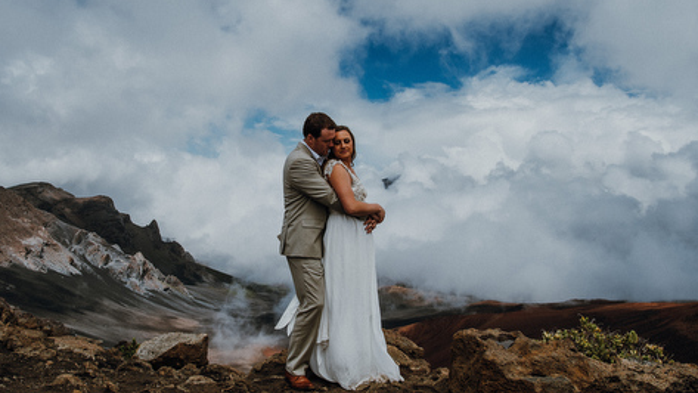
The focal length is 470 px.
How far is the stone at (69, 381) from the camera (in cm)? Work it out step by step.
Edge pixels: (52, 381), (85, 385)
Physical span ~ 35.5 cm
Apparent span = sqrt((85 - 52)**2 + (385 - 381)**2) = 33 px
Distance from the camera = focal length * physical span / apparent span = 470 * 35.5 / 33 = 505.6 cm
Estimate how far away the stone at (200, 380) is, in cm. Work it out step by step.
Edge pixels: (184, 382), (215, 381)
Physical span ~ 37.7 cm
Apparent span = sqrt((215 - 184)**2 + (382 - 381)**2) = 31 px
Distance from the camera = focal length * physical span / apparent span = 470 * 37.7 / 31 = 571.6 cm
